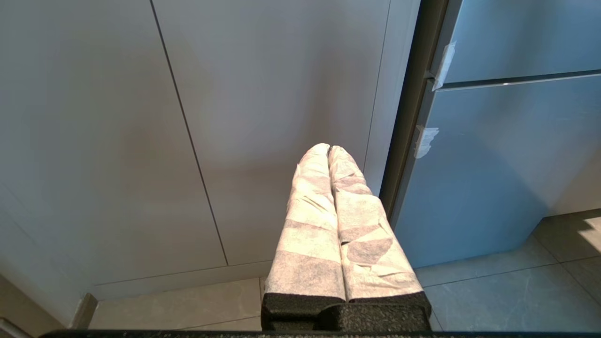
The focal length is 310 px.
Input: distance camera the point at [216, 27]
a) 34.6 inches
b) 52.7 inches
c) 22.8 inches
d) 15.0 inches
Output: c
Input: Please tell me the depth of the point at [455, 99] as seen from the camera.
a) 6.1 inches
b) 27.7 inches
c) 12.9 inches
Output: b
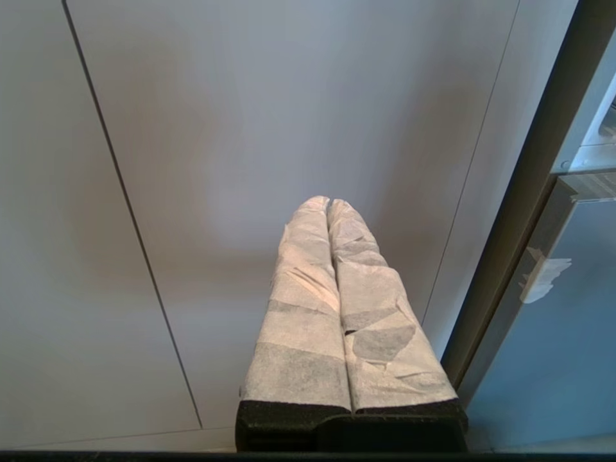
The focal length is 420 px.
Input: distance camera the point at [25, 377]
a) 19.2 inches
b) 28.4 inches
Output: b
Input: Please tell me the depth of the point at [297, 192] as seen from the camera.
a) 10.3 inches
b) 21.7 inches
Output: b
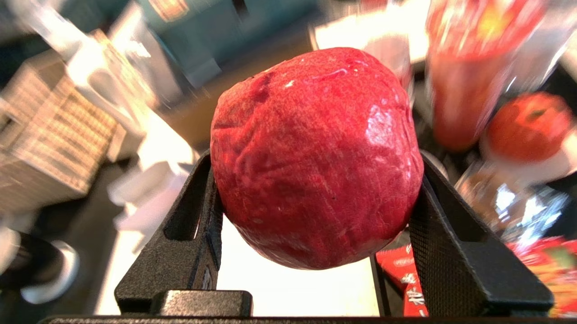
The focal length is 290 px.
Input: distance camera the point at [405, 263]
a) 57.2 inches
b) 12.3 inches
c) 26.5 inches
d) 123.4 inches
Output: b
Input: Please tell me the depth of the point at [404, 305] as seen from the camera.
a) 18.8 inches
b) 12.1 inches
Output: b
